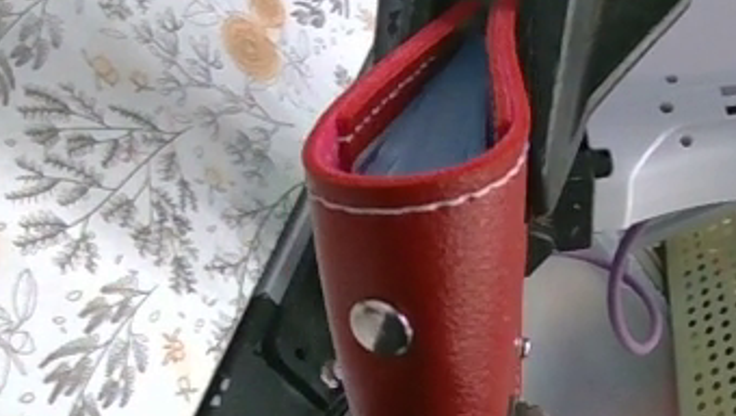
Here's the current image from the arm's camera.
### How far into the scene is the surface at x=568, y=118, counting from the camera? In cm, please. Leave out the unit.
14.5

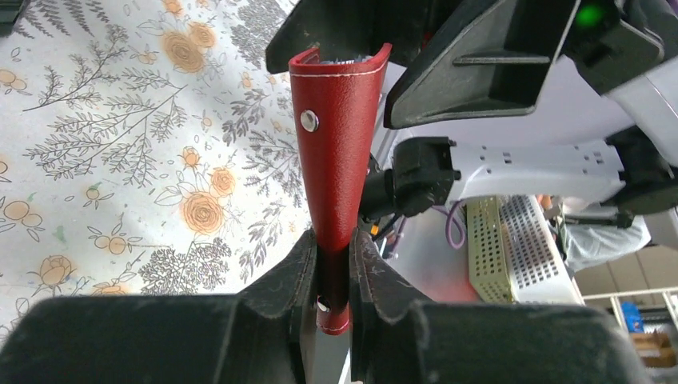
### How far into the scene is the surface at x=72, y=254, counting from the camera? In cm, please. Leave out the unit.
23.1

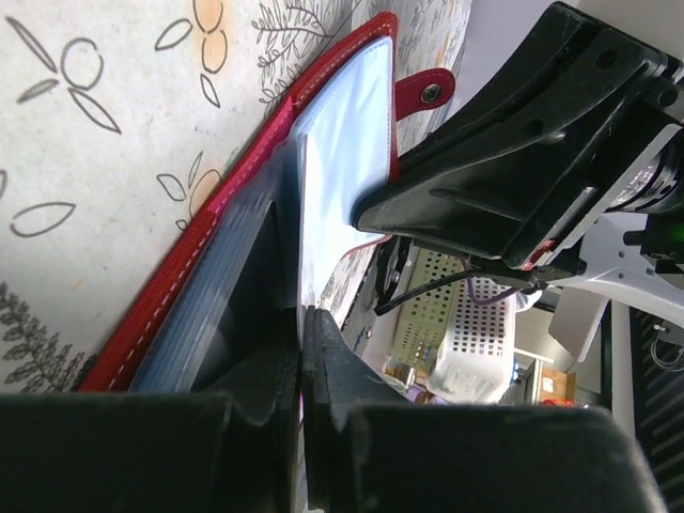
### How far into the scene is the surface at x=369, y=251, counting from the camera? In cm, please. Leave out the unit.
33.2

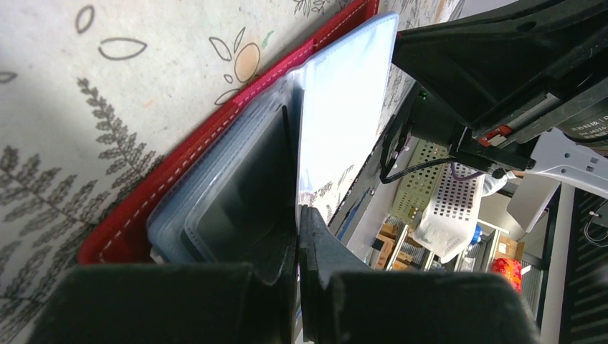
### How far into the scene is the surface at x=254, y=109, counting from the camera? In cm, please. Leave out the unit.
9.9

